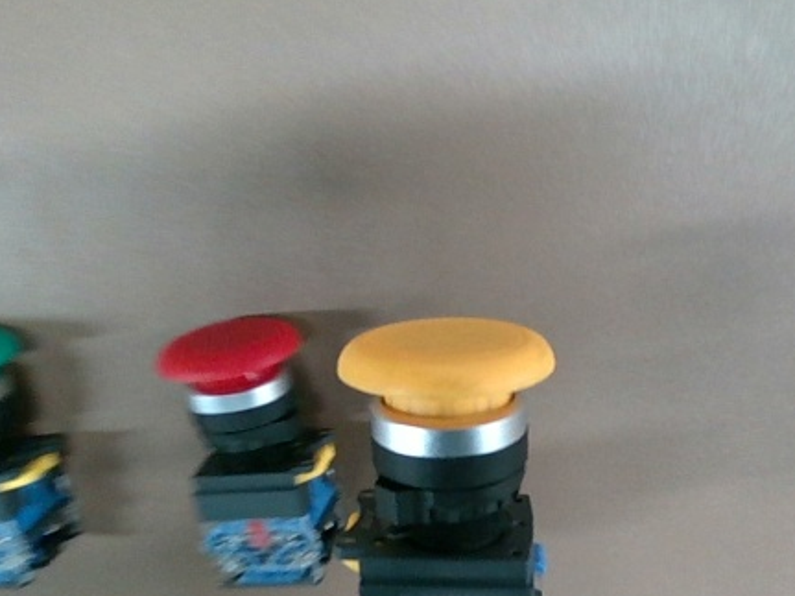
> Camera distance of the red-capped button near x=237, y=355? [cm] Reply in plain English.
Approximately 19.7 cm.
> Compute the norm of the vector from the yellow button near x=447, y=368 to the red-capped button near x=237, y=355. [cm] Reply in plain English.
Straight line: 9.4 cm.
> Please estimate the real-world length of the red-capped button near x=237, y=355, taking its longest visible dimension. [cm] Reply in plain English.
Probably 3.9 cm.
